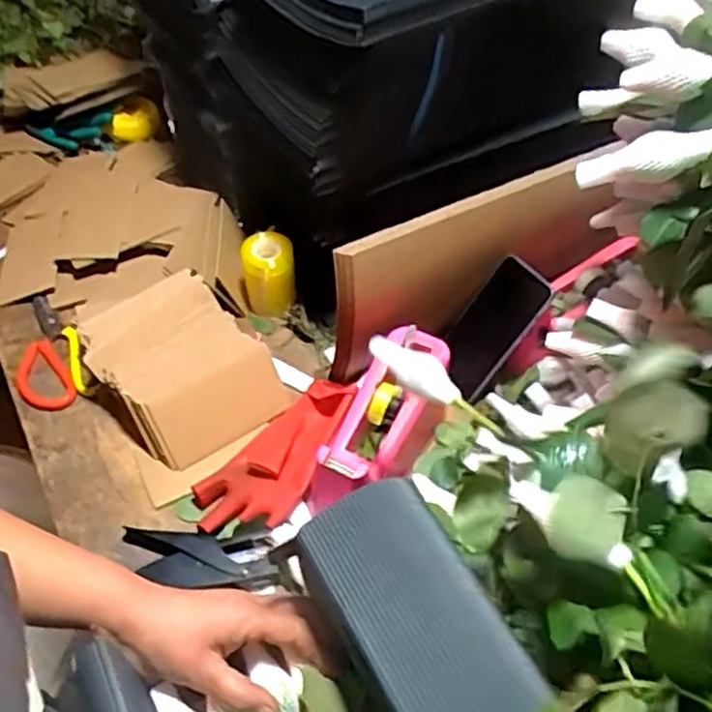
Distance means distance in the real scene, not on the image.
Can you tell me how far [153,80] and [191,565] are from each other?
82.7 cm

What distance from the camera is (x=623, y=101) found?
21.64 inches

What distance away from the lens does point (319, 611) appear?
551mm

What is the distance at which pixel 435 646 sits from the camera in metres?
0.46

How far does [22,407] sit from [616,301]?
63.7 centimetres

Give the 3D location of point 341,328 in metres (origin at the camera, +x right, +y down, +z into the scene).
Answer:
(-0.015, -0.029, 0.763)

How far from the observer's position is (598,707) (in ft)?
1.21

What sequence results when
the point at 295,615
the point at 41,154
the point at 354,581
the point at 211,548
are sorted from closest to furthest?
the point at 354,581, the point at 295,615, the point at 211,548, the point at 41,154

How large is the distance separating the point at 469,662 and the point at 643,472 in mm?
160

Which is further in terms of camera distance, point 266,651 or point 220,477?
point 220,477

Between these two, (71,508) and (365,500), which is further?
(71,508)

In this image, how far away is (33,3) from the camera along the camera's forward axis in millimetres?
1282

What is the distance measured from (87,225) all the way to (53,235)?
45 millimetres

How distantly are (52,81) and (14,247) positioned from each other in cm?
33.0

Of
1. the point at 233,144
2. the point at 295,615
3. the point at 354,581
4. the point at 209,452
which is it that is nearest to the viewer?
the point at 354,581

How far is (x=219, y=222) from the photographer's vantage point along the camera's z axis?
93.9cm

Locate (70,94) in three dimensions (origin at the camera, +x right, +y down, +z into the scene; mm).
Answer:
(-445, -407, 1116)

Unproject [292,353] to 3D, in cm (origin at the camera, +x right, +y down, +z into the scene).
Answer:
(-7.6, -0.3, 85.8)

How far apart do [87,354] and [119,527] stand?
0.643ft

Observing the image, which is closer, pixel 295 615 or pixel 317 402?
pixel 295 615

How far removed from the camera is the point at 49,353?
84.5 cm

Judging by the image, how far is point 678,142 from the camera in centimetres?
44.7

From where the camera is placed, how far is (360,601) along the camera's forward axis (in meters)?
0.48
